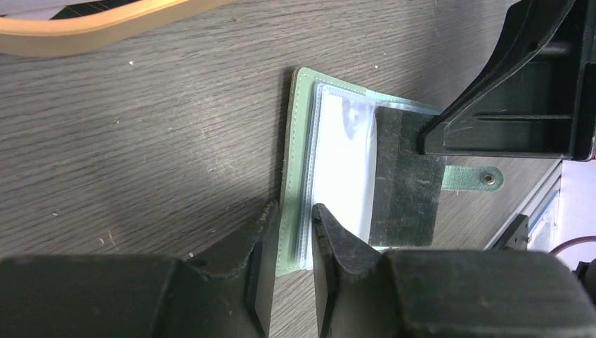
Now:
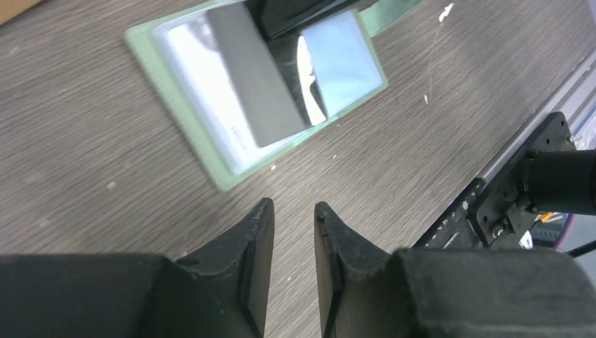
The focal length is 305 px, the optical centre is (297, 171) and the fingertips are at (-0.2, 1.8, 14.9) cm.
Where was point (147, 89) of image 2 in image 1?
[278, 132]
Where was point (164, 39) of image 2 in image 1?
[320, 99]
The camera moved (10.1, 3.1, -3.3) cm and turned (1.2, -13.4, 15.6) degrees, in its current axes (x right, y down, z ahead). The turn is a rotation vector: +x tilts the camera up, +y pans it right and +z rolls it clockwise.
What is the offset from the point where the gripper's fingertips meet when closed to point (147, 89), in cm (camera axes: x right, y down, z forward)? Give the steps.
Same point in image 1: (278, 132)
Lens distortion: small
Without the rotation = (278, 132) rotated by (-1.2, 13.4, -15.6) degrees = (340, 135)
Disparity in x = 340 - 147 = 193 px
Pixels from centre = 340 - 297 = 43 px
Depth = (focal length * move right - pixels from centre * move ahead) / disparity = (305 * 10.1 - 43 * (-3.3)) / 193 = (3080.5 - (-141.9)) / 193 = 3222.4 / 193 = 16.7 cm
Right of the camera = (x - centre x) * depth / focal length = (147 - 297) * 16.7 / 305 = -8.2 cm
Down from the camera = (y - centre y) * depth / focal length = (89 - 171) * 16.7 / 305 = -4.5 cm
Offset = (right, down, depth) - fingertips = (-8.2, -4.5, 16.7) - (-0.2, 1.8, 14.9) = (-8.0, -6.3, 1.8) cm
Is that point where the fingertips would close? no
